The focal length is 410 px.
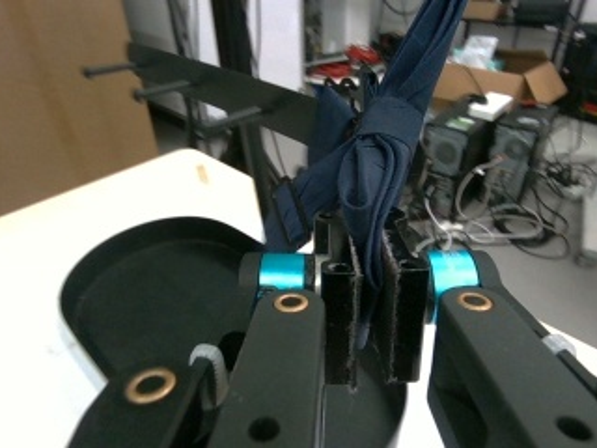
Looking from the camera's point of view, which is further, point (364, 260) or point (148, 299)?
point (148, 299)

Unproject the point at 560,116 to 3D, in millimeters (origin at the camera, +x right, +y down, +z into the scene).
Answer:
(1587, -650, 2374)

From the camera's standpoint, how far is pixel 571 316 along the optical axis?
3.878 ft

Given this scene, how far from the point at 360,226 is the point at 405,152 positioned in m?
0.020

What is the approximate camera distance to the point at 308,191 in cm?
12.9

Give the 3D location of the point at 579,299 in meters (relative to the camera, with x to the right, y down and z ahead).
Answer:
(0.884, 0.238, 1.232)

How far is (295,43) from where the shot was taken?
228.7cm

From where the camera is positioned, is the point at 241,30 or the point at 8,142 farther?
the point at 8,142

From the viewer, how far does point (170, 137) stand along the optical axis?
2.104 meters

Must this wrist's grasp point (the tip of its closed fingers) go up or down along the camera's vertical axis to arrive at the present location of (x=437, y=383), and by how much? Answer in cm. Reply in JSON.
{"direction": "down", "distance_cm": 2.3}

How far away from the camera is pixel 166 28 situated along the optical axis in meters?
1.769

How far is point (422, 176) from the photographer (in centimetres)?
152.8

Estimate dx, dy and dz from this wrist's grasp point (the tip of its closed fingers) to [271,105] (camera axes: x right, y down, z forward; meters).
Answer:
(-0.027, -0.065, 0.089)

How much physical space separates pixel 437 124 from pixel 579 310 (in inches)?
29.49

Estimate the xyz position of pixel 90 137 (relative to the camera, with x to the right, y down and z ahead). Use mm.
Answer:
(-830, -348, 1649)

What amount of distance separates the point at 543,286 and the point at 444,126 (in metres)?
0.628

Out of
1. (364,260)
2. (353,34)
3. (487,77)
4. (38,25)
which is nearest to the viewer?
(364,260)

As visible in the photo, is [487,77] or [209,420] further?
[487,77]

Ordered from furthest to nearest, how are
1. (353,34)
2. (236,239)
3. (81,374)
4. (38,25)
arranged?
1. (353,34)
2. (38,25)
3. (236,239)
4. (81,374)

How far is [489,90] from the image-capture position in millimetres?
2204

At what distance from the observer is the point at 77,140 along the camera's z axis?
162.3 cm

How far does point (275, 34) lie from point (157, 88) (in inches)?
84.96

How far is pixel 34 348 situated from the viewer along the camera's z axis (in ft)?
1.029

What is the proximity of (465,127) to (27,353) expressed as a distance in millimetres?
1392

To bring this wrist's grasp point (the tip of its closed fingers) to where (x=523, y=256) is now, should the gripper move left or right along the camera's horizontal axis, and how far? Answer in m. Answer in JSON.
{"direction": "right", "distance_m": 0.786}

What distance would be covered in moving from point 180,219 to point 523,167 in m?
1.438

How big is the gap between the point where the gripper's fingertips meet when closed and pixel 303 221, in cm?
2.7
